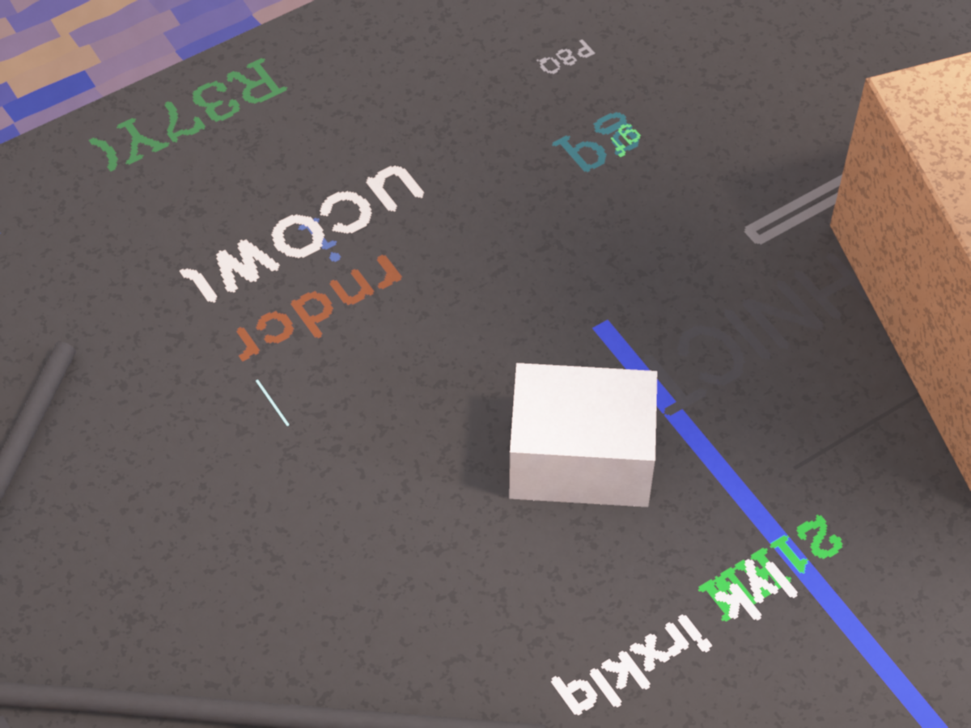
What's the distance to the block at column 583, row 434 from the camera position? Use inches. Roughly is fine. 20
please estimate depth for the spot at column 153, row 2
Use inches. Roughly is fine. 58
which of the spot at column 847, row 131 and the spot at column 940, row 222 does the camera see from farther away spot at column 847, row 131
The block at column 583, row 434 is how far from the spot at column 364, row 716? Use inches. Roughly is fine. 4
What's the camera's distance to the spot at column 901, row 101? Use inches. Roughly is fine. 21
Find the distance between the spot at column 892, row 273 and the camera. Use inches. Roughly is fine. 21
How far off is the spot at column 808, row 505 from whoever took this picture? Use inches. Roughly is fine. 21
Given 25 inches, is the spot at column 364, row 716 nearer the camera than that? Yes.
